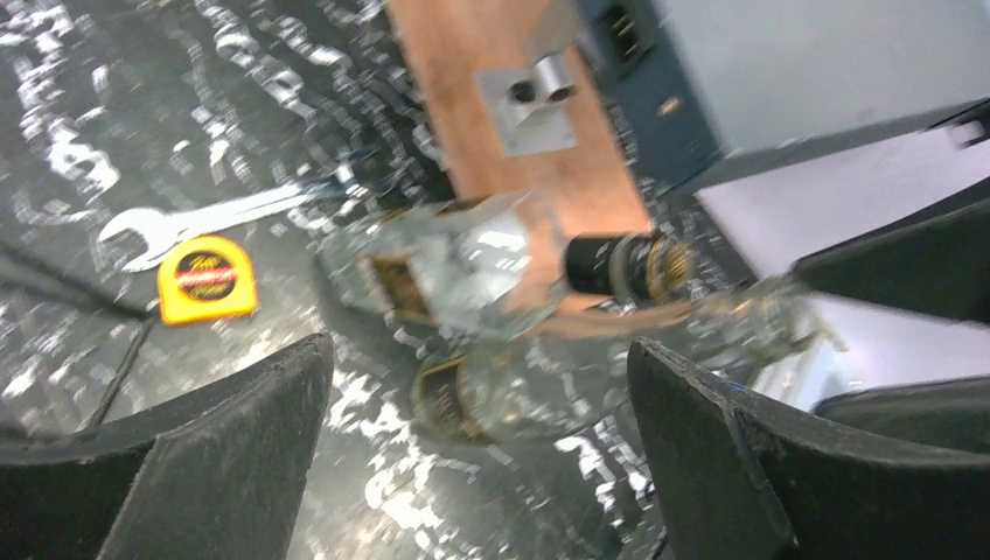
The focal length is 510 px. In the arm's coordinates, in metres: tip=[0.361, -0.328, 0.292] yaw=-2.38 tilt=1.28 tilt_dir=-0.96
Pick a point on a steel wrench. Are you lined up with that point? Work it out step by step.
Steel wrench: pixel (166, 228)
Where the gripper would land if it went straight down: (311, 423)
Error right in the picture ~ -0.118 m
Error up in the picture ~ 0.128 m
Picture right, in the arm's axes = (cos(yaw), sin(yaw)) = (cos(-2.38), sin(-2.38)) = (-0.724, -0.690)
Picture up, in the arm's axes = (-sin(yaw), cos(yaw)) = (0.690, -0.724)
Move = error right * picture right + error up * picture up = -0.118 * (-0.724, -0.690) + 0.128 * (0.690, -0.724) = (0.174, -0.011) m
Target = tip + move = (0.361, -0.328) + (0.174, -0.011) = (0.535, -0.339) m
Length of the move = sqrt(0.174**2 + (-0.011)**2) = 0.174 m
Lined up (within 0.02 m)? 0.174 >= 0.02, so no
